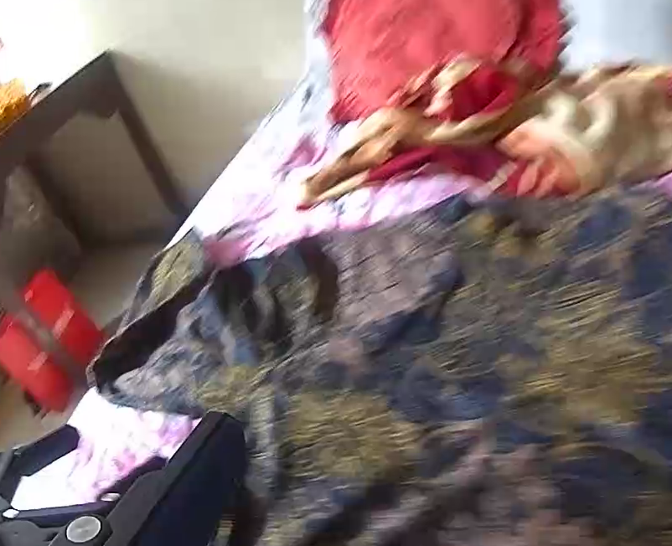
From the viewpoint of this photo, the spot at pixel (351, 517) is 31.5 centimetres away.
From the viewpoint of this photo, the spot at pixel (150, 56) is 157.7 centimetres away.
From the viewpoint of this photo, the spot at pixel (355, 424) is 35.1 centimetres away.
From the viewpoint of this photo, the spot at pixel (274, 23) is 135.8 centimetres away.
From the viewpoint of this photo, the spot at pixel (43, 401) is 149.1 centimetres away.
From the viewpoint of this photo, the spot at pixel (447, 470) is 30.4 centimetres away.
